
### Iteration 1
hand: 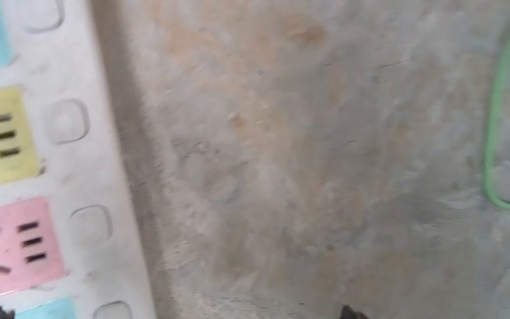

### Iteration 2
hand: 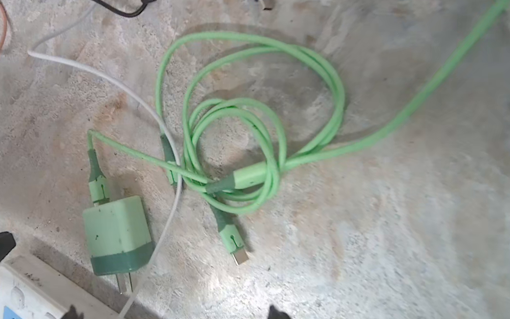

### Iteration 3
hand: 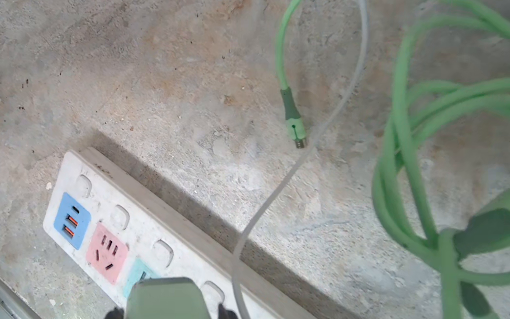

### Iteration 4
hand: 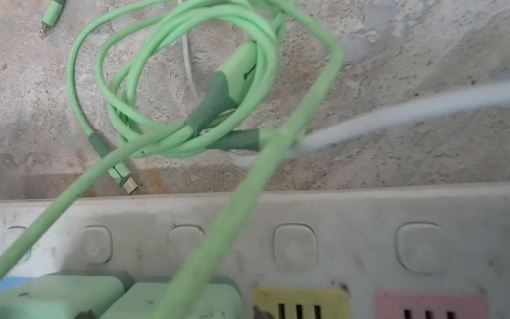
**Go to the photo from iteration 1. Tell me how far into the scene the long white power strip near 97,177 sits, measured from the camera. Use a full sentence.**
From where the picture was taken, the long white power strip near 97,177 is about 126 millimeters away.

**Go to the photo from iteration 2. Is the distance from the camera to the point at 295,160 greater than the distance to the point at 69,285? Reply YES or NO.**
NO

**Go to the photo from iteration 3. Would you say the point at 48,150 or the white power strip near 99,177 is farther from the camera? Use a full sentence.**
For the point at 48,150 versus the white power strip near 99,177, the deeper object is the point at 48,150.

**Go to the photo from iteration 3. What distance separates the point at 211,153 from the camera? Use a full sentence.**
The image puts the point at 211,153 at a depth of 240 millimeters.

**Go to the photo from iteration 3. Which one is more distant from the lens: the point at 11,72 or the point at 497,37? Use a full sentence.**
Checking the point at 11,72 against the point at 497,37, the farther from the camera turns out to be the point at 11,72.

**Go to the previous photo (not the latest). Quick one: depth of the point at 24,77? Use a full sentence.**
From where the picture was taken, the point at 24,77 is about 291 millimeters away.

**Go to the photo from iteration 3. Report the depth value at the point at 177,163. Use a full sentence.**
Relative to the camera, the point at 177,163 sits at a depth of 248 millimeters.

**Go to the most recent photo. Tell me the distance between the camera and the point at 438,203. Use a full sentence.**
In camera coordinates, the point at 438,203 has a depth of 134 millimeters.

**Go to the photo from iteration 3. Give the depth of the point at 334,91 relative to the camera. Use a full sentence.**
From the lens, the point at 334,91 is about 214 millimeters away.

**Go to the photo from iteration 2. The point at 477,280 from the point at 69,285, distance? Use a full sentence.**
As the crow flies, the point at 477,280 to the point at 69,285 is 260 millimeters.

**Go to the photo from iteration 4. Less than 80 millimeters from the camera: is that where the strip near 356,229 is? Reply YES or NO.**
NO

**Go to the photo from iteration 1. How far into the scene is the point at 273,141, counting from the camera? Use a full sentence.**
The distance from the camera to the point at 273,141 is 193 millimeters.

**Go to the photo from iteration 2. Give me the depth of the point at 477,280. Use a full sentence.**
The estimated depth of the point at 477,280 from the camera is 177 millimeters.

